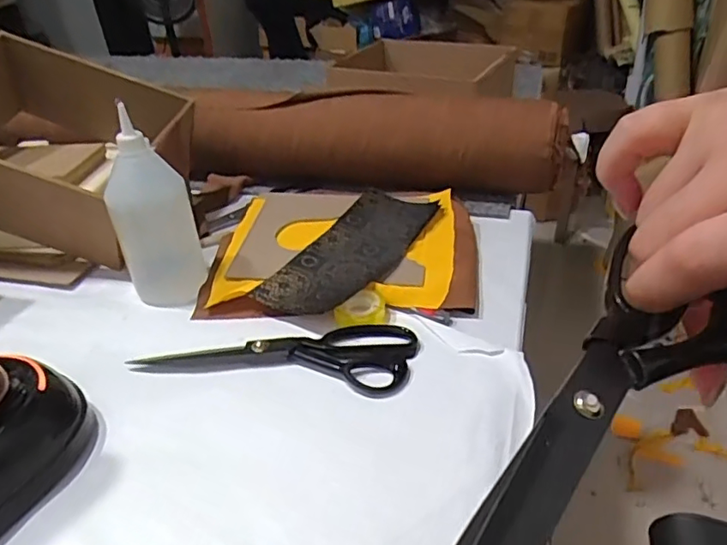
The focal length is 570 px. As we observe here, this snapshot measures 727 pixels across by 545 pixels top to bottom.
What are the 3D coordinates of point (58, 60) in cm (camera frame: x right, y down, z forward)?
(-37.3, -25.9, 70.3)

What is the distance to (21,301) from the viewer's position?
622 millimetres

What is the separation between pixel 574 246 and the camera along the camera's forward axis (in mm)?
2070

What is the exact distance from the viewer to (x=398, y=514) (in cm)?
38.4

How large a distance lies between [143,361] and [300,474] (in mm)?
199

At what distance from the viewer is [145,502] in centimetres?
40.2

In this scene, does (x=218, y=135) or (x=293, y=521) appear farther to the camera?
(x=218, y=135)

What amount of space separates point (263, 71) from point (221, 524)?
1.239 metres

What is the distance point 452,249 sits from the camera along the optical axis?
2.064 ft

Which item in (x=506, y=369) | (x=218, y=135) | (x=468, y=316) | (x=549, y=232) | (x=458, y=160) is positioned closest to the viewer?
(x=506, y=369)

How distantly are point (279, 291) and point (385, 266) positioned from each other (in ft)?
0.375

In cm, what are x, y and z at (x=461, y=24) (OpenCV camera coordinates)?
(36.7, -92.7, 214.7)

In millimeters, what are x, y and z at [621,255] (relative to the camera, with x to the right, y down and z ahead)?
(107, -7, 239)

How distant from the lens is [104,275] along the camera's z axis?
2.140 ft

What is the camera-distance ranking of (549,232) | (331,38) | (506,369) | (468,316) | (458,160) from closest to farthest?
(506,369) → (468,316) → (458,160) → (549,232) → (331,38)

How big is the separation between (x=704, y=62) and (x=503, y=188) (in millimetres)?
1185

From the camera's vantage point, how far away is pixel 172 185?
1.869 ft

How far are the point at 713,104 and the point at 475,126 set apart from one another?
46.7cm

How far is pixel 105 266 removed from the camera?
2.176 feet

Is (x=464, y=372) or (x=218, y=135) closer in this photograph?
(x=464, y=372)

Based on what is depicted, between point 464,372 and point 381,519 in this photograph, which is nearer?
point 381,519

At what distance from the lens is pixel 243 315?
57.3cm

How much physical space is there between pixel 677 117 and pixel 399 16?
2094 millimetres
